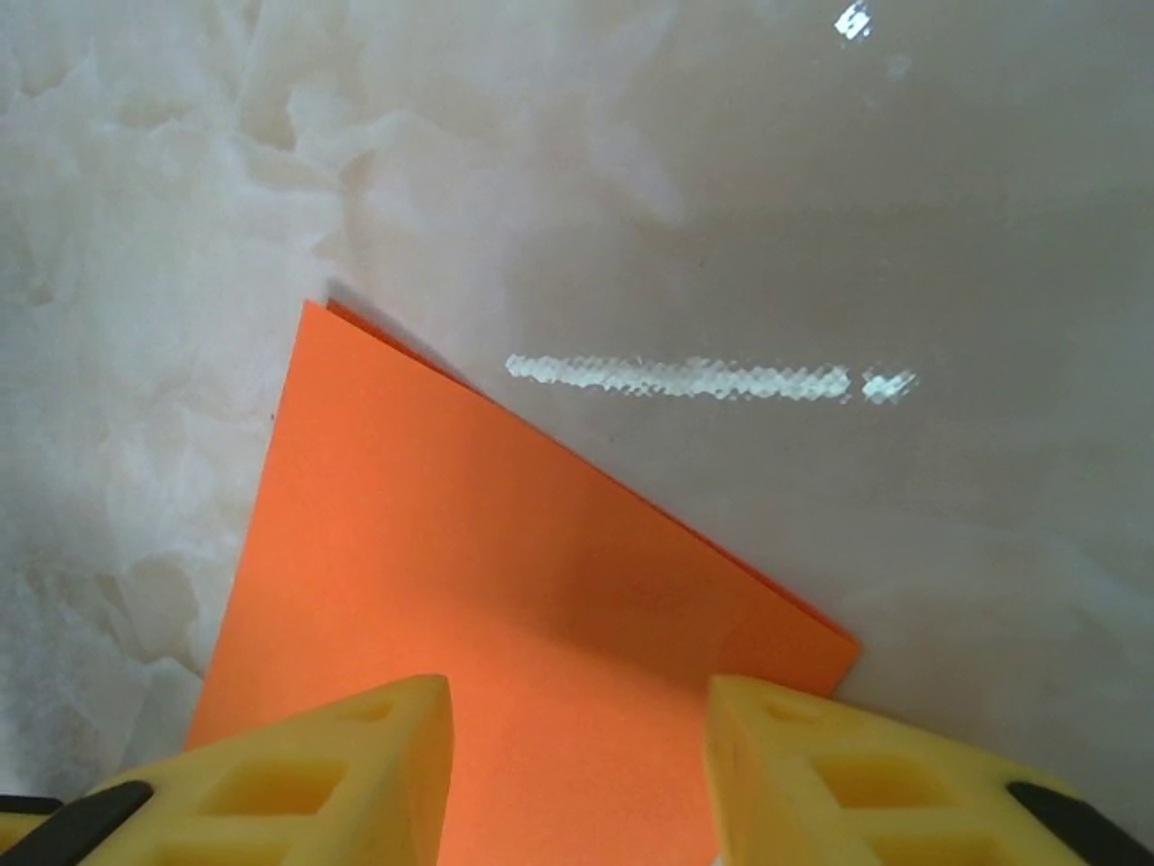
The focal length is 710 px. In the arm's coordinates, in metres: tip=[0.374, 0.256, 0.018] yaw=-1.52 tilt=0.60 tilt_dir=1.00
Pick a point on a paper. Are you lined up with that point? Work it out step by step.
Paper: at (487, 560)
Going straight down, the gripper lands at: (610, 683)
Error right in the picture ≈ -0.020 m
Error up in the picture ≈ 0.015 m
Picture right, in the arm's axes = (cos(yaw), sin(yaw)) = (cos(-1.52), sin(-1.52)) = (0.051, -0.999)
Picture up, in the arm's axes = (-sin(yaw), cos(yaw)) = (0.999, 0.051)
Move = error right · picture right + error up · picture up = -0.020 · (0.051, -0.999) + 0.015 · (0.999, 0.051) = (0.014, 0.021) m
Goal = tip + move = (0.374, 0.256) + (0.014, 0.021) = (0.388, 0.277) m
Distance to move = √(0.014² + 0.021²) = 0.025 m
Lined up (within 0.02 m)? 0.025 ≥ 0.02, so no
